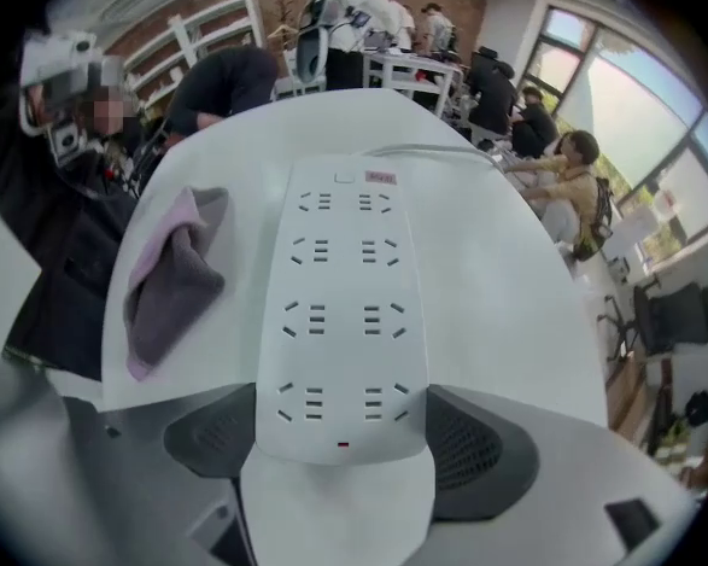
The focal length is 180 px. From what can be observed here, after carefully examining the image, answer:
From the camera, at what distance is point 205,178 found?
16.9 cm

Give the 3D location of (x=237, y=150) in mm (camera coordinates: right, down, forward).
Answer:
(-147, -176, 182)

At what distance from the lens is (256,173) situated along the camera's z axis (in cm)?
17.0

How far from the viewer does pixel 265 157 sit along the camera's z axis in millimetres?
178

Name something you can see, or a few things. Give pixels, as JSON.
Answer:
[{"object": "power strip", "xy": [343, 305]}, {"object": "cloth", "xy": [175, 276]}]

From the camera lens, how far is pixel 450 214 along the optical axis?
0.528 ft

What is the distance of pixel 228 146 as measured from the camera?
0.186m

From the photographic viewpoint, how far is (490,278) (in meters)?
0.137

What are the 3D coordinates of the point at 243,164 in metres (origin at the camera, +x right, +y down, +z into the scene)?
(-0.127, -0.142, 0.174)

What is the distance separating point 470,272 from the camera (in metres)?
0.138

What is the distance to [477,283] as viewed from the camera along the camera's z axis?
135 mm
